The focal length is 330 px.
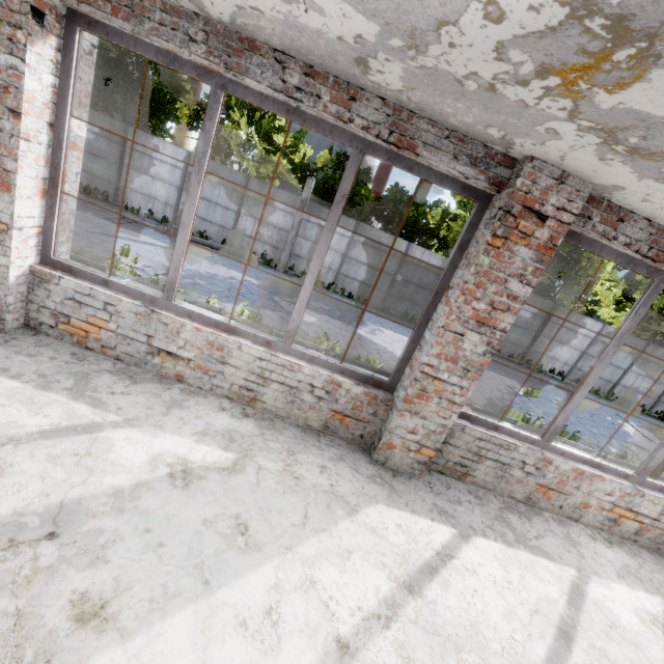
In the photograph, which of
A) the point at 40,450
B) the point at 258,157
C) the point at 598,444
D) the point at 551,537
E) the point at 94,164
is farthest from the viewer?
the point at 258,157

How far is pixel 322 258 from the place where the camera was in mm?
3260

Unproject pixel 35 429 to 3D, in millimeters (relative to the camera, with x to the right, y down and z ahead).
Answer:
(-2196, 719, 2461)

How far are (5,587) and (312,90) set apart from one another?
12.2 feet

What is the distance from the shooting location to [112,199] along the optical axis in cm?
1697

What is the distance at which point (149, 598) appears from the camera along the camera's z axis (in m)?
1.80

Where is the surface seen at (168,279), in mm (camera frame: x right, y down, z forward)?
(-1657, -531, 3367)

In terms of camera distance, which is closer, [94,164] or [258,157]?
[94,164]

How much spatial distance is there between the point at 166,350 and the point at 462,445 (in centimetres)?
340

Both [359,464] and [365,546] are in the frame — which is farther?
[359,464]

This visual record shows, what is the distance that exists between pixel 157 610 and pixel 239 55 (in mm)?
3810

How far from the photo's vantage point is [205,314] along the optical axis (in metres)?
3.48

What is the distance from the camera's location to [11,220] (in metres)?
2.92

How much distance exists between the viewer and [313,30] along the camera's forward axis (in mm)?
2148

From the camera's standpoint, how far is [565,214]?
278 centimetres

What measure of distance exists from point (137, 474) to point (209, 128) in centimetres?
291

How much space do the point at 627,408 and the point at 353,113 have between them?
2381cm

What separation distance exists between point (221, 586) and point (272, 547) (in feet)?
1.37

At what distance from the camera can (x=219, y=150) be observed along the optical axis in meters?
22.2

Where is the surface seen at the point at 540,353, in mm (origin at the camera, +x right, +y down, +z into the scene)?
(11807, 1207, 18844)

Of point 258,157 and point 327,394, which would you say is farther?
point 258,157

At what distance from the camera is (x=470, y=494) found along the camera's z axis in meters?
3.75

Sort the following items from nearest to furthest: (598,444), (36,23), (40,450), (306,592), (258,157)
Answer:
(306,592) → (40,450) → (36,23) → (598,444) → (258,157)
